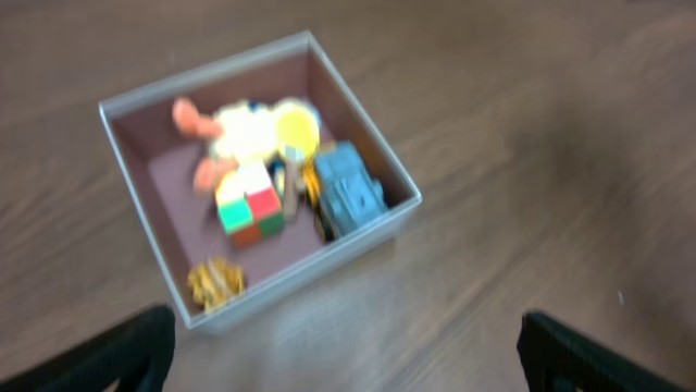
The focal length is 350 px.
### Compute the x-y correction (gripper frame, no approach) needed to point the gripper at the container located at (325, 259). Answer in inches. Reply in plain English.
The alignment correction needed for the container located at (325, 259) in the gripper's frame is 0.7 inches left and 3.3 inches down.

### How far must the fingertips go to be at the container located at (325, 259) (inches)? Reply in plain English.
Right now, the container located at (325, 259) is 6.6 inches from the gripper tips.

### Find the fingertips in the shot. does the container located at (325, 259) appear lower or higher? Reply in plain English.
The container located at (325, 259) is higher in the shot.

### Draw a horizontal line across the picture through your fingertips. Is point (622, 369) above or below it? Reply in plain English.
Point (622, 369) appears below the fingertips in the picture.

